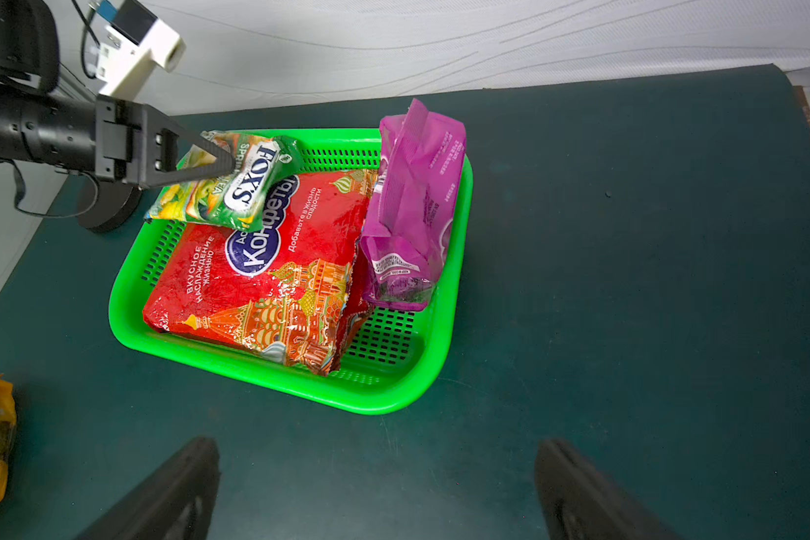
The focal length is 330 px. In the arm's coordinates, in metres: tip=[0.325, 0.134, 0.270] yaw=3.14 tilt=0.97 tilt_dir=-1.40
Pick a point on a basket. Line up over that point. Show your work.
Basket: pixel (394, 357)
Where the gripper would land: (434, 460)
Error right in the picture ~ -0.036 m
Error up in the picture ~ 0.095 m
Picture right, in the arm's axes = (cos(yaw), sin(yaw)) = (cos(3.14), sin(3.14)) = (-1.000, 0.002)
Picture up, in the arm's axes = (-sin(yaw), cos(yaw)) = (-0.002, -1.000)
Move = error right * picture right + error up * picture up = -0.036 * (-1.000, 0.002) + 0.095 * (-0.002, -1.000) = (0.036, -0.095) m
New position = tip + move = (0.325, 0.134) + (0.036, -0.095) = (0.361, 0.039) m
Length of the move = sqrt(0.036**2 + (-0.095)**2) = 0.102 m
Lined up to begin with (within 0.02 m)? 0.102 >= 0.02, so no
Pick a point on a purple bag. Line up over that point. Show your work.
Purple bag: pixel (407, 226)
Where the gripper would land: (434, 460)
Error right in the picture ~ 0.002 m
Error up in the picture ~ 0.150 m
Picture right, in the arm's axes = (cos(yaw), sin(yaw)) = (cos(3.14), sin(3.14)) = (-1.000, 0.002)
Picture up, in the arm's axes = (-sin(yaw), cos(yaw)) = (-0.002, -1.000)
Move = error right * picture right + error up * picture up = 0.002 * (-1.000, 0.002) + 0.150 * (-0.002, -1.000) = (-0.002, -0.150) m
New position = tip + move = (0.325, 0.134) + (-0.002, -0.150) = (0.323, -0.016) m
Length of the move = sqrt((-0.002)**2 + (-0.150)**2) = 0.150 m
Lined up to begin with (within 0.02 m)? 0.150 >= 0.02, so no
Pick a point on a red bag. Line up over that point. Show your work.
Red bag: pixel (250, 290)
Where the gripper would land: (434, 460)
Error right in the picture ~ -0.171 m
Error up in the picture ~ 0.144 m
Picture right, in the arm's axes = (cos(yaw), sin(yaw)) = (cos(3.14), sin(3.14)) = (-1.000, 0.002)
Picture up, in the arm's axes = (-sin(yaw), cos(yaw)) = (-0.002, -1.000)
Move = error right * picture right + error up * picture up = -0.171 * (-1.000, 0.002) + 0.144 * (-0.002, -1.000) = (0.171, -0.144) m
New position = tip + move = (0.325, 0.134) + (0.171, -0.144) = (0.496, -0.010) m
Length of the move = sqrt(0.171**2 + (-0.144)**2) = 0.224 m
Lined up to begin with (within 0.02 m)? 0.224 >= 0.02, so no
